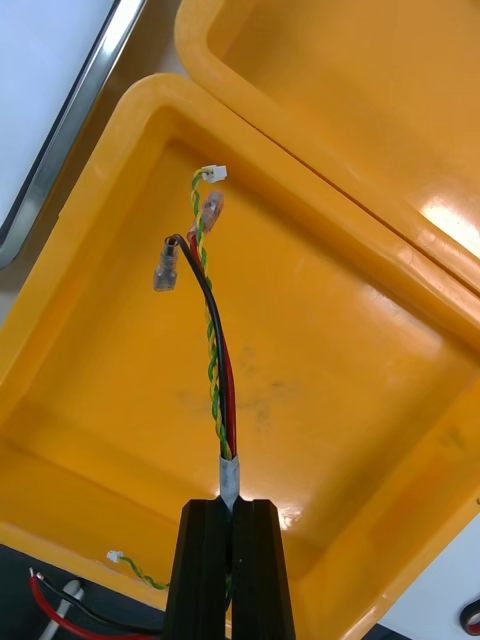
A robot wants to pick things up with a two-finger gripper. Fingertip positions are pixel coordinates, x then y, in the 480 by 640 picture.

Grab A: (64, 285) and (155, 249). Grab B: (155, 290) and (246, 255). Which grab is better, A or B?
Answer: B

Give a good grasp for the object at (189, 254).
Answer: [[162, 275], [234, 255]]

